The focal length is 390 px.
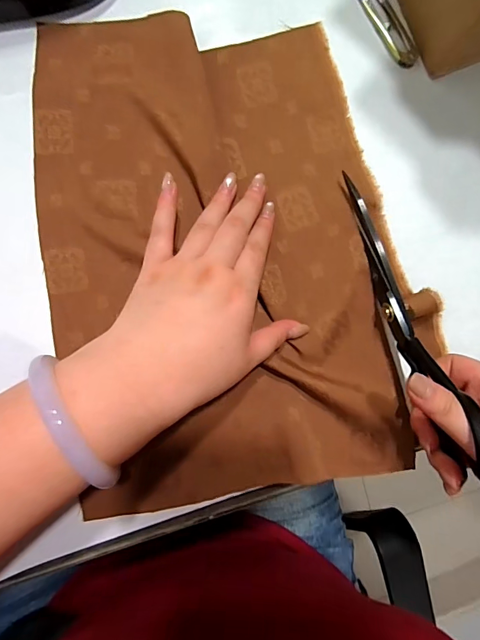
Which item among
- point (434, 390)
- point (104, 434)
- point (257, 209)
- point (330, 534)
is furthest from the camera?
point (330, 534)

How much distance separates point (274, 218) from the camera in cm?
30.8

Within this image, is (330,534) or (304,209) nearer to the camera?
(304,209)

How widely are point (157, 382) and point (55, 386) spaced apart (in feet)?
0.17

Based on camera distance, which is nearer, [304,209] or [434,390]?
[434,390]

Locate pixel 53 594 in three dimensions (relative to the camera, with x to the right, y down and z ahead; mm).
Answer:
(-187, 275, 404)

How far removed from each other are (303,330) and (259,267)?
67 millimetres

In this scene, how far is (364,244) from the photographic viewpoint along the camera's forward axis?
1.003ft

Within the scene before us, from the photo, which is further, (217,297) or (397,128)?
(397,128)

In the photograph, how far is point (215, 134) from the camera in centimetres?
29.7

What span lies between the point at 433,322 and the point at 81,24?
1.223ft

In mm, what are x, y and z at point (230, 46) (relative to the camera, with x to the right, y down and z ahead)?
(-7, -223, 311)

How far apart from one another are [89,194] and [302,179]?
16.9 cm

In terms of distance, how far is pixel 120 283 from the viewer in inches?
12.07

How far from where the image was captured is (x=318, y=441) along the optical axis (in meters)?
0.31

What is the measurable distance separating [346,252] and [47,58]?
0.28 meters

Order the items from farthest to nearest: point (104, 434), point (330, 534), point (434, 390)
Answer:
point (330, 534)
point (434, 390)
point (104, 434)

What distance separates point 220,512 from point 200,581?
0.05 metres

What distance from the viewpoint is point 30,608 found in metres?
0.40

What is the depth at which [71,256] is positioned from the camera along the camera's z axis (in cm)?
30.3

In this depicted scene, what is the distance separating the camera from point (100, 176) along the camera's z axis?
302 mm

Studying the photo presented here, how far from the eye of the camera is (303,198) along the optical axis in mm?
317

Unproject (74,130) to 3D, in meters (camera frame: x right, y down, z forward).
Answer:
(-0.128, -0.148, 0.303)
